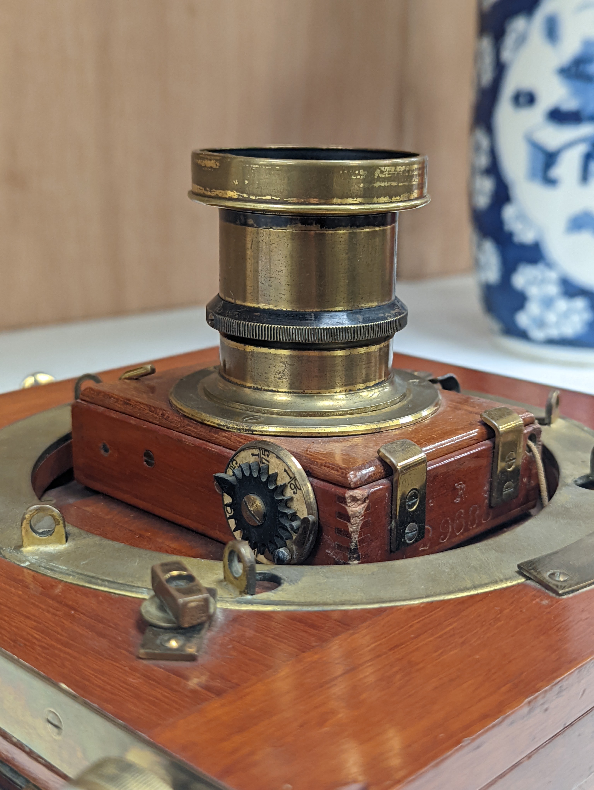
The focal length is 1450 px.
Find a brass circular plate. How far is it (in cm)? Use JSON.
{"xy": [304, 408], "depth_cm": 38.6}
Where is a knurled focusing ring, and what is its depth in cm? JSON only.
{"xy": [307, 322], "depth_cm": 37.9}
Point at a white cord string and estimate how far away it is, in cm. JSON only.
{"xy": [539, 471], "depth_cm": 40.7}
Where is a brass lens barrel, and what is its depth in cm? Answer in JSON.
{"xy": [306, 289], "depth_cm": 38.1}
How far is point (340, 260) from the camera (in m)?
0.38
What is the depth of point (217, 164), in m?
0.38
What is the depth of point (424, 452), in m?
0.37
